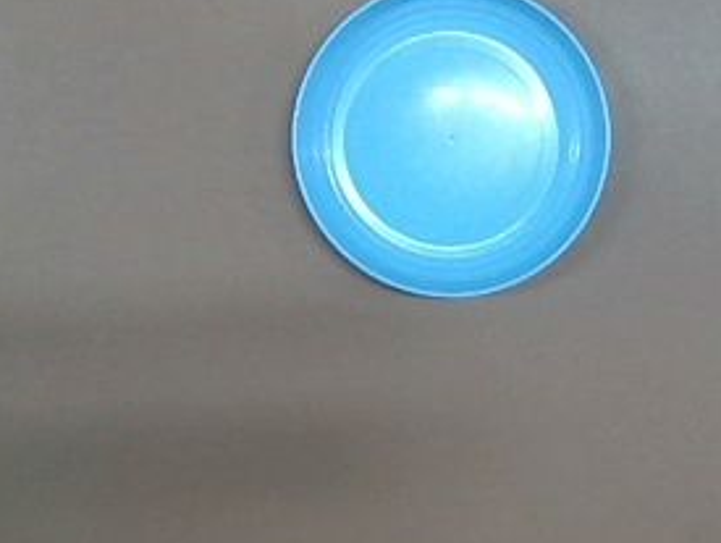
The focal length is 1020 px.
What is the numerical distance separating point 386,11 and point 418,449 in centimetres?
28.4

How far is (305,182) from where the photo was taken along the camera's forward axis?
639mm

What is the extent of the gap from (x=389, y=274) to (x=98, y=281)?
19.4 cm

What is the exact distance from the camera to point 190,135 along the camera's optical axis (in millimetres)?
666

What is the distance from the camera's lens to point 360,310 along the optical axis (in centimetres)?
66.8

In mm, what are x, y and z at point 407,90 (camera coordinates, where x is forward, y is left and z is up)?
(645, -31, 116)

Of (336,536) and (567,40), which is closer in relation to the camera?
(567,40)

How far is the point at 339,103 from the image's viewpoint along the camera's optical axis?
2.115ft

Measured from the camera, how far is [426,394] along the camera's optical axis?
670 millimetres

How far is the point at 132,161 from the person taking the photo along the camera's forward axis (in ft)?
2.202

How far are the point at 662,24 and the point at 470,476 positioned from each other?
31.9 cm

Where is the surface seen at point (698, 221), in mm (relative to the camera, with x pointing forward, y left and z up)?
(640, -219, 32)

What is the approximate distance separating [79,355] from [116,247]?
0.076 meters

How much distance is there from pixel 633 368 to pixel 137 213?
33.9 cm

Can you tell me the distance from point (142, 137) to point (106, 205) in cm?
5.1

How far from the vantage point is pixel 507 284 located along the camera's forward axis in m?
0.632

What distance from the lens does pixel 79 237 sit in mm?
680

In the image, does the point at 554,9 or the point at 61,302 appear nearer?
the point at 554,9

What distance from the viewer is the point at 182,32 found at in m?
0.659

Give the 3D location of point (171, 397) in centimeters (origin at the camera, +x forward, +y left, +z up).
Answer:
(68.6, 12.4, -8.3)
